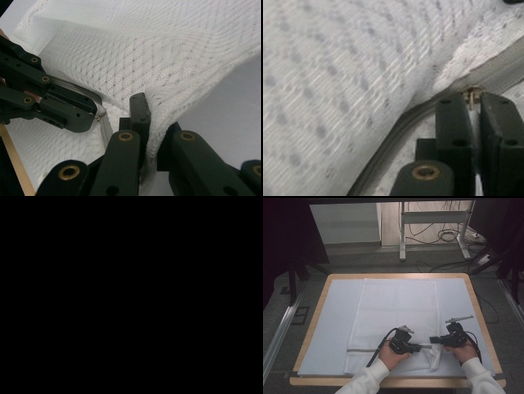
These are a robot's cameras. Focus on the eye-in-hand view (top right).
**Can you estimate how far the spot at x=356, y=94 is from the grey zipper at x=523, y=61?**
about 7.1 cm

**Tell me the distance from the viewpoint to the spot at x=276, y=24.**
about 12.2 cm

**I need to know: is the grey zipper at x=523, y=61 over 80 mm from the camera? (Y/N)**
Y

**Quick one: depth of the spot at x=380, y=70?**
about 12.2 cm

